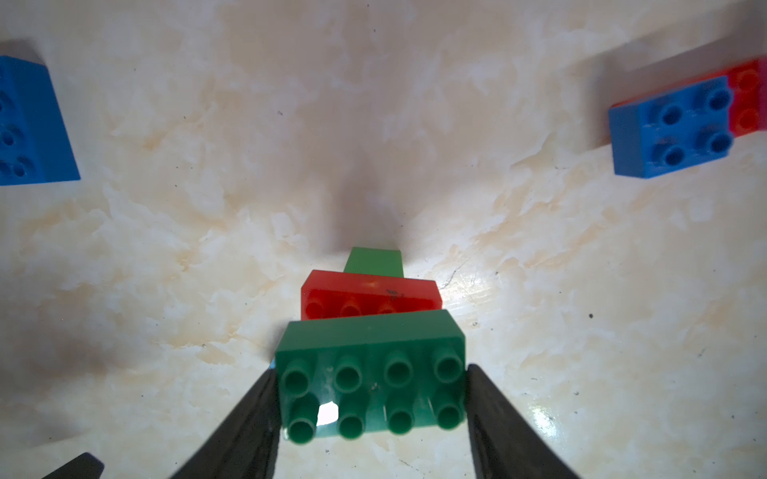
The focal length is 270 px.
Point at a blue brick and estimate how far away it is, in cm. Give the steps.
Location: (669, 130)
Endpoints: (663, 92), (683, 168)
Span in the image = √((683 - 663)² + (168 - 92)²) = 79 px
Actual span ≈ 3.2 cm
Distance from the camera = focal length × actual span / span in the image = 270 × 3.2 / 79 = 10.9 cm
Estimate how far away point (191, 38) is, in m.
0.153
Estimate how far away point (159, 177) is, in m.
0.173
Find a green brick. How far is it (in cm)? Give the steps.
Location: (382, 365)
Endpoints: (279, 384), (463, 369)
Span in the image = √((463 - 279)² + (384 - 369)²) = 185 px
Actual span ≈ 5.6 cm
Distance from the camera = focal length × actual span / span in the image = 270 × 5.6 / 185 = 8.2 cm
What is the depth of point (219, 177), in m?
0.171
